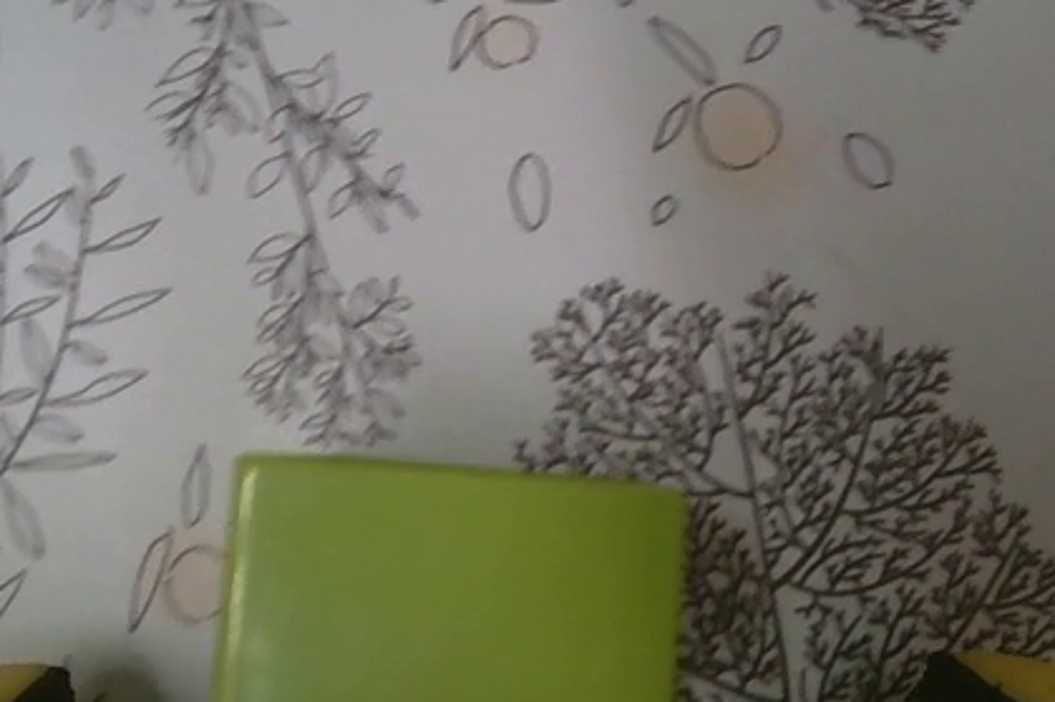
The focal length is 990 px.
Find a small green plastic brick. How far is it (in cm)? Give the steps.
Location: (426, 610)
Opposite edges: (222, 625), (674, 663)
Size in the image = √((674 − 222)² + (663 − 625)²) = 454 px
Physical size ≈ 3.1 cm
Distance from the camera = focal length × physical size ÷ size in the image = 990 × 3.1 ÷ 454 = 6.8 cm
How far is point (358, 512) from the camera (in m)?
0.067
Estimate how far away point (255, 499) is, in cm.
6.8
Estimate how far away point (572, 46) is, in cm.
10.4
